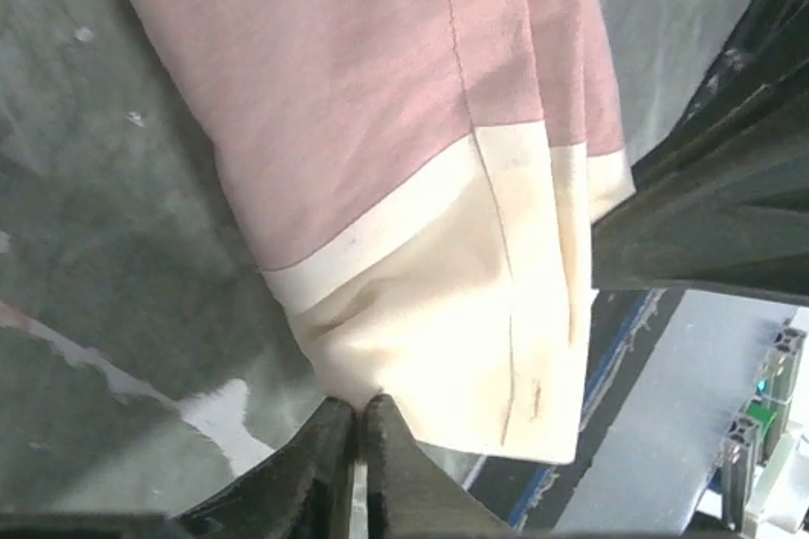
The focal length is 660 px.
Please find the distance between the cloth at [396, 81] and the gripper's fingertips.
About 0.07 metres

